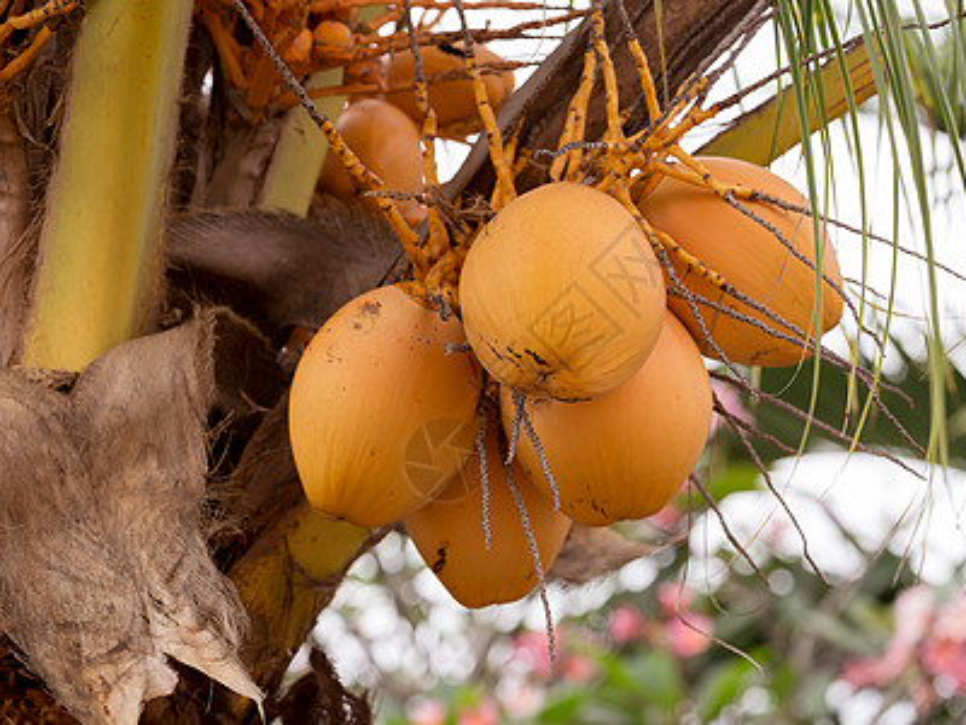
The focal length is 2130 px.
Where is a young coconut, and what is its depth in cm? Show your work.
Pixel: (382, 409)
Edges: (356, 523), (406, 293)
Span in pixels = sqrt((406 - 356)^2 + (523 - 293)^2) = 235 px
Real span: about 20.4 cm
Depth = focal length * real span / span in pixels = 2130 * 20.4 / 235 = 184.9 cm
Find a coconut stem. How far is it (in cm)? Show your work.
Pixel: (534, 559)
Edges: (510, 462), (554, 668)
Span in pixels = sqrt((554 - 510)^2 + (668 - 462)^2) = 211 px
Real span: about 18.1 cm
Depth = focal length * real span / span in pixels = 2130 * 18.1 / 211 = 182.7 cm
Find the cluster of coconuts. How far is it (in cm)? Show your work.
Pixel: (551, 373)
Edges: (315, 503), (812, 228)
Span in pixels = sqrt((812 - 315)^2 + (503 - 228)^2) = 568 px
Real span: about 49.1 cm
Depth = focal length * real span / span in pixels = 2130 * 49.1 / 568 = 184.1 cm
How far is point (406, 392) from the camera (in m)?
1.843
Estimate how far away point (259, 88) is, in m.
2.360
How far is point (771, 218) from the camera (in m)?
1.903
